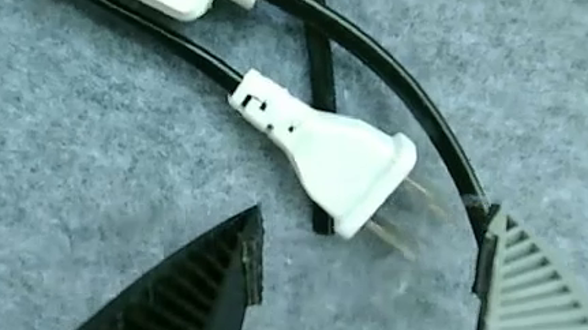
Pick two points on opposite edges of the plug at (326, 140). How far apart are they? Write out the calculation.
Actual span ≈ 3.8 cm
Endpoints: (257, 71), (385, 199)
Span in the image = √((385 - 257)² + (199 - 71)²) = 181 px
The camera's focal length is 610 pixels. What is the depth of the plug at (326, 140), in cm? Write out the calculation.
Distance from the camera = focal length · actual span / span in the image = 610 · 3.8 / 181 = 12.8 cm
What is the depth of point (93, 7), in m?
0.133
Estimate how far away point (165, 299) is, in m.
0.099
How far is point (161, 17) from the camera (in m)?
0.132
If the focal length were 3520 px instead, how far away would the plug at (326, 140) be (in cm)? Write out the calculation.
Distance from the camera = focal length · actual span / span in the image = 3520 · 3.8 / 181 = 73.9 cm
